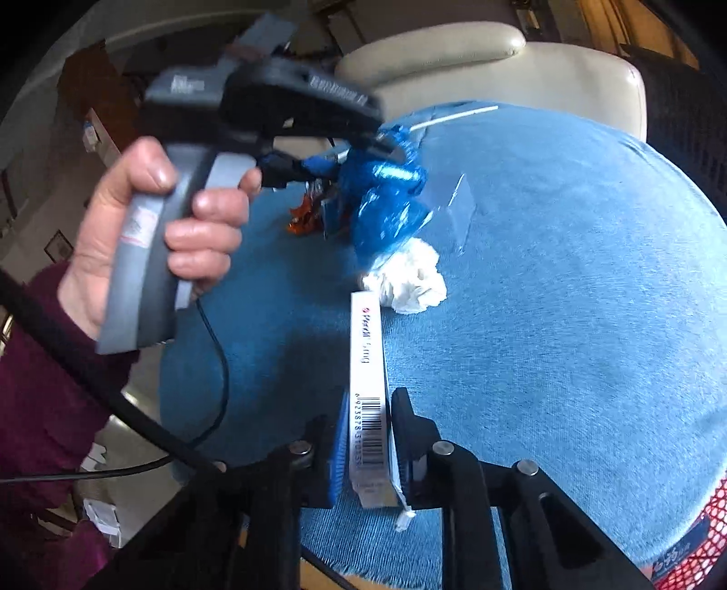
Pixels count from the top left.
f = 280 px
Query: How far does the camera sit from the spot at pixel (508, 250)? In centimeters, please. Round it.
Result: 20 cm
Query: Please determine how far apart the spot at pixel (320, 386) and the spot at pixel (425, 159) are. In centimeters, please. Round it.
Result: 37 cm
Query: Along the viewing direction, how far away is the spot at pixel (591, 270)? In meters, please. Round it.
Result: 0.16 m
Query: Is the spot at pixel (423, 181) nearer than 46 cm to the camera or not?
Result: Yes
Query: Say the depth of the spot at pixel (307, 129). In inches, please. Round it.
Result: 5 in
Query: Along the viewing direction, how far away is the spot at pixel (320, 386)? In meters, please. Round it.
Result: 0.19 m
